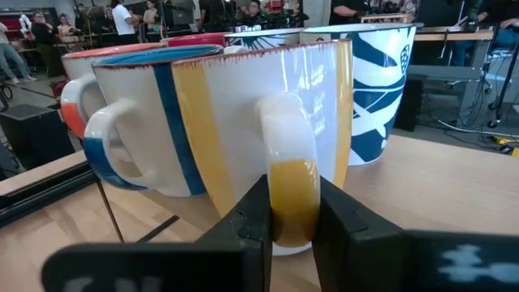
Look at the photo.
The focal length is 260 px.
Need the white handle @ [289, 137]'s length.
Approx. 5.3 centimetres.
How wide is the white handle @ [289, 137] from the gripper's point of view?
Approx. 1.5 centimetres.
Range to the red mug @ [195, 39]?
Approx. 31.4 centimetres.
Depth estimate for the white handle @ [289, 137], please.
Approx. 7.7 centimetres.
